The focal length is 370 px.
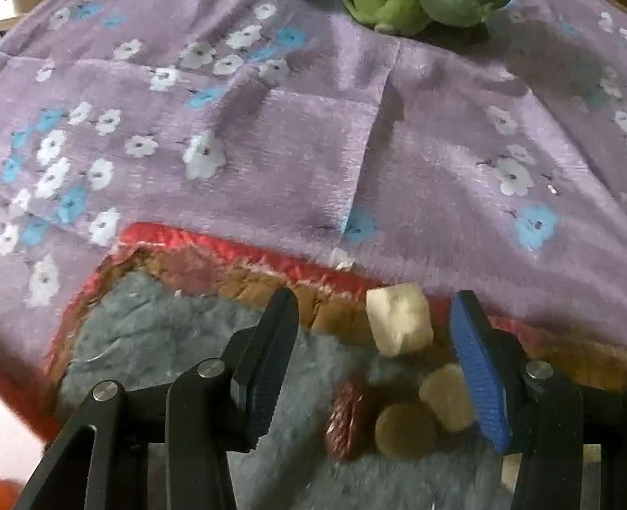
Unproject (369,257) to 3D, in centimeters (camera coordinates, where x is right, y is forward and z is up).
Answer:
(2.4, 15.7, -0.1)

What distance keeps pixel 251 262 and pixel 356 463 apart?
89 millimetres

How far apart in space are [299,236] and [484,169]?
0.328ft

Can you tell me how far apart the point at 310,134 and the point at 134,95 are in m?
0.119

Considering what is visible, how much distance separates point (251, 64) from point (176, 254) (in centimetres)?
12.8

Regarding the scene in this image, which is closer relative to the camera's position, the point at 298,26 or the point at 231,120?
the point at 231,120

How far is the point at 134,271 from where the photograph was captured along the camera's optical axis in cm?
14.9

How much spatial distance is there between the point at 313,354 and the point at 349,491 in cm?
5.7

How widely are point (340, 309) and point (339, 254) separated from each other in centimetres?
2.5

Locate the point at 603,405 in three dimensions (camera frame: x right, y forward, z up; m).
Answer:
(0.063, 0.061, -0.038)

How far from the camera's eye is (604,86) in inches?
8.50

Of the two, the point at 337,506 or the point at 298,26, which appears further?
the point at 298,26

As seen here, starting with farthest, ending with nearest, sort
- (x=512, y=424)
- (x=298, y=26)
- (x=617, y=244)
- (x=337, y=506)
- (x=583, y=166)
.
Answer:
(x=298, y=26), (x=583, y=166), (x=617, y=244), (x=337, y=506), (x=512, y=424)

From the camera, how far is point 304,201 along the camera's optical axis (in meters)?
0.171

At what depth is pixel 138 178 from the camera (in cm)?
17.5

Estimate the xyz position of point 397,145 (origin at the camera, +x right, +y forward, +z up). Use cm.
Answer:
(4.3, 18.2, 5.6)

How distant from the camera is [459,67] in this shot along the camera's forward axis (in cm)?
19.4

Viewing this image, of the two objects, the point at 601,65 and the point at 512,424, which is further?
the point at 601,65

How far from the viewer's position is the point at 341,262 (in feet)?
0.499

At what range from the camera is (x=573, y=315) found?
0.144m

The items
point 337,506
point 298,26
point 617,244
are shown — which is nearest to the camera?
point 337,506

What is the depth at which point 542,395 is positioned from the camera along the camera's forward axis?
0.210ft

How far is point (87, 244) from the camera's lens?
16.2 centimetres
